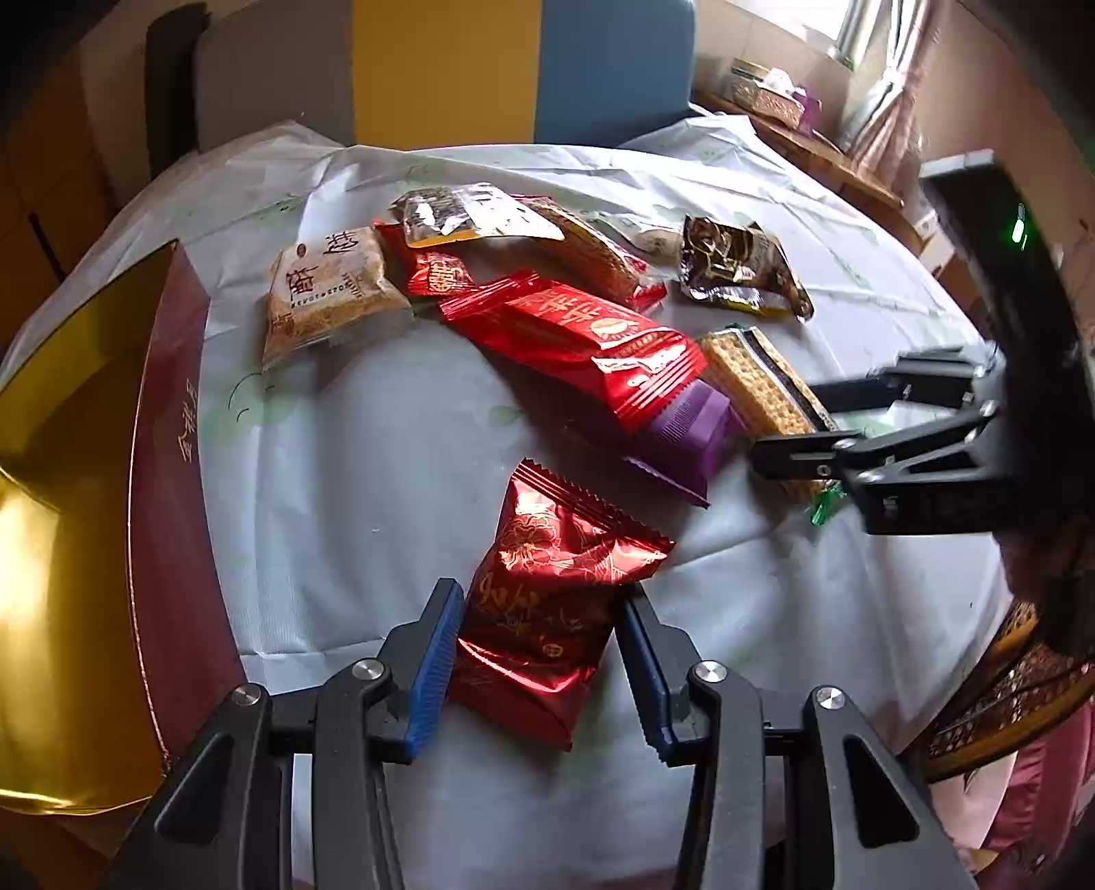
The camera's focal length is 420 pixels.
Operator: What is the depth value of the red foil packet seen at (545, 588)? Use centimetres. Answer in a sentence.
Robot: From the viewpoint of this photo, the red foil packet seen at (545, 588) is 10.2 centimetres away.
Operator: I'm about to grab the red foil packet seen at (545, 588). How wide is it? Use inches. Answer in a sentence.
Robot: To grasp the red foil packet seen at (545, 588), the gripper must open about 1.5 inches.
